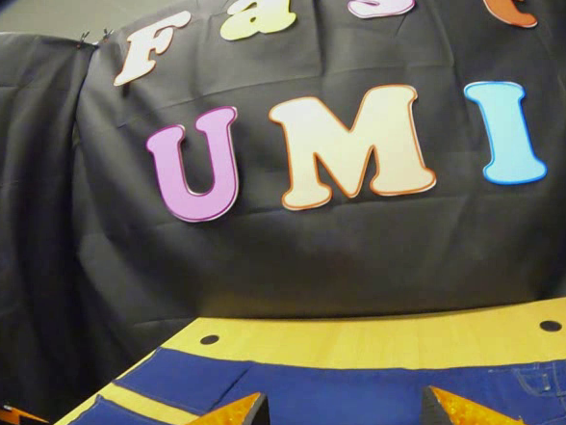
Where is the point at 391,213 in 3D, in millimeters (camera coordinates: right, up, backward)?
(245, 2, -675)

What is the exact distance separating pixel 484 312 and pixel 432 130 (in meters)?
0.52

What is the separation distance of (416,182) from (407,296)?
31.3 cm

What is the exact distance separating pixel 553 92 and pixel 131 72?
126.7cm

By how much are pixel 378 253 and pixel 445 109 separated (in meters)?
0.43

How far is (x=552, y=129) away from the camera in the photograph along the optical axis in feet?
1.72

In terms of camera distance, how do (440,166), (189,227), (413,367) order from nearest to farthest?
(413,367)
(440,166)
(189,227)

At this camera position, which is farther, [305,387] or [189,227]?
[189,227]

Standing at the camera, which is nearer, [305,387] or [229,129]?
[305,387]

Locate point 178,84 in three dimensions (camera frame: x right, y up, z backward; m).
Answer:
(-0.327, 0.441, -0.821)

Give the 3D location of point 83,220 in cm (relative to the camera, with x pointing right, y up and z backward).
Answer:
(-72.6, 0.5, -94.7)

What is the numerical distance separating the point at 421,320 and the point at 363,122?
55.5 cm

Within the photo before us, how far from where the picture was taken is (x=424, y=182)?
2.113 feet

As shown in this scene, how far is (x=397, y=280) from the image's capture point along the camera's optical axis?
68.5 centimetres

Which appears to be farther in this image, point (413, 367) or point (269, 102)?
point (269, 102)

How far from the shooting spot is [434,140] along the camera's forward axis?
0.63 metres

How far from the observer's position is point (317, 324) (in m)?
0.74

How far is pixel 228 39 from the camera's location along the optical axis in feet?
2.55

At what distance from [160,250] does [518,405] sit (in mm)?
951

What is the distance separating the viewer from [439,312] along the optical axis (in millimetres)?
655

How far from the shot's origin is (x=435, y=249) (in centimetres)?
64.7

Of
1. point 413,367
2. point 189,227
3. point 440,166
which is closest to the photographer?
point 413,367

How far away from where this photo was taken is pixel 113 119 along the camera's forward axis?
88.6cm
